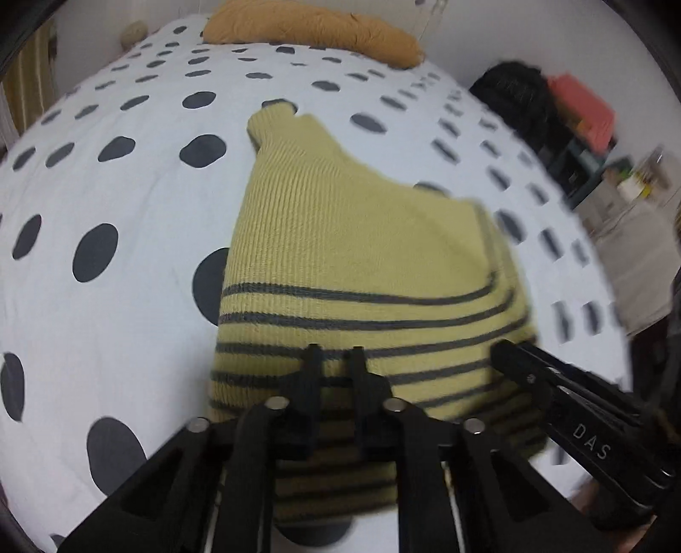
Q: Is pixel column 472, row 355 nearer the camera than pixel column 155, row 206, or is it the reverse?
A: pixel column 472, row 355
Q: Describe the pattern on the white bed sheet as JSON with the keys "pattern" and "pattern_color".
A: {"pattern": "spots", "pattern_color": "black"}
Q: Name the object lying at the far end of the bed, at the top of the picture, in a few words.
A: an orange pillow
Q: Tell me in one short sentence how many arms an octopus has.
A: An octopus has eight arms.
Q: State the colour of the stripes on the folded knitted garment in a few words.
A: dark grey
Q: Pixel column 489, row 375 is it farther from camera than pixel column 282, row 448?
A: yes
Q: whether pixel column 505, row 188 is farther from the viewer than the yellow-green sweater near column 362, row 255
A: yes
